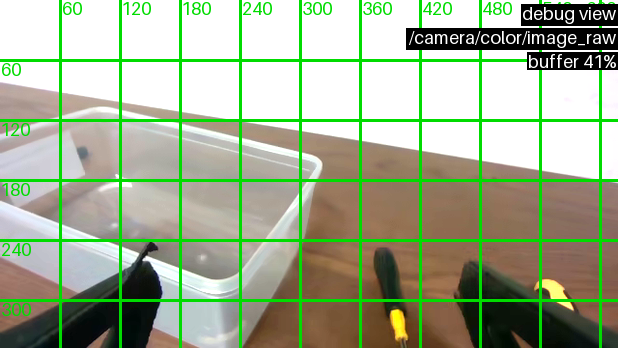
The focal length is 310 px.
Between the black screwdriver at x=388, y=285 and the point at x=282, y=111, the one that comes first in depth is the black screwdriver at x=388, y=285.
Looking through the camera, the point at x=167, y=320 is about 9.1 in away.
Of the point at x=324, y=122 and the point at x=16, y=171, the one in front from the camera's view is the point at x=16, y=171.
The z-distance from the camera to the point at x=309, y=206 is 11.7 in.
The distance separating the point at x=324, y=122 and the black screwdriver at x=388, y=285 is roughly 15.0 in.
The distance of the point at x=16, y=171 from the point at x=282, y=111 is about 16.3 in.
